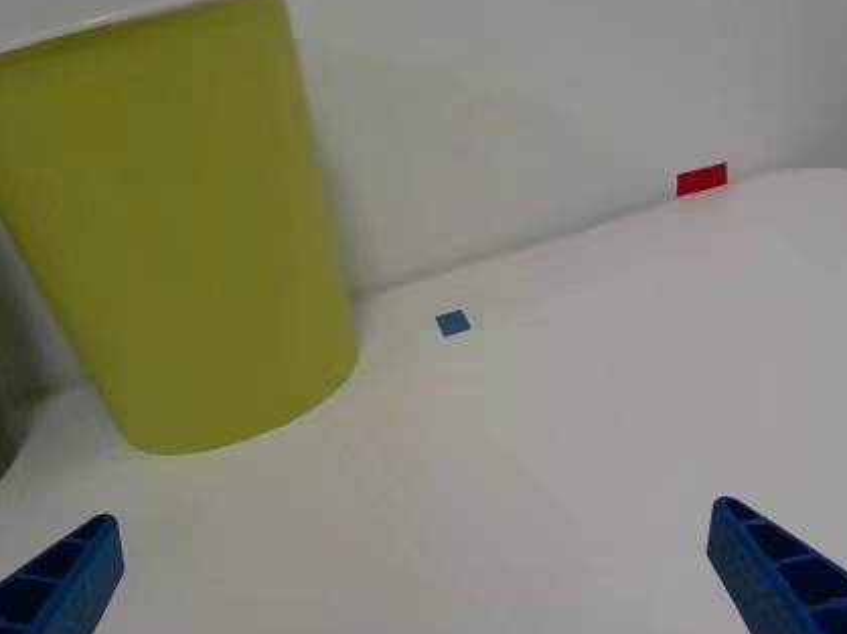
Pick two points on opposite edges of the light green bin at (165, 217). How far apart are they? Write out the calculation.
Physical span ≈ 23.2 cm
Edge pixels: (103, 23), (197, 452)
Span in the image = √((197 − 103)² + (452 − 23)²) = 439 px
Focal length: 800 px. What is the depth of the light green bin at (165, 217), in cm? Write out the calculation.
Distance = focal length × physical span ÷ span in the image = 800 × 23.2 ÷ 439 = 42.3 cm
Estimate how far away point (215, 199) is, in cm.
40.4
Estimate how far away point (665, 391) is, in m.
0.39
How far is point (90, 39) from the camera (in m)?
0.35
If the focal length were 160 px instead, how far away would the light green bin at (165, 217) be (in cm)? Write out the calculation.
Distance = focal length × physical span ÷ span in the image = 160 × 23.2 ÷ 439 = 8.5 cm
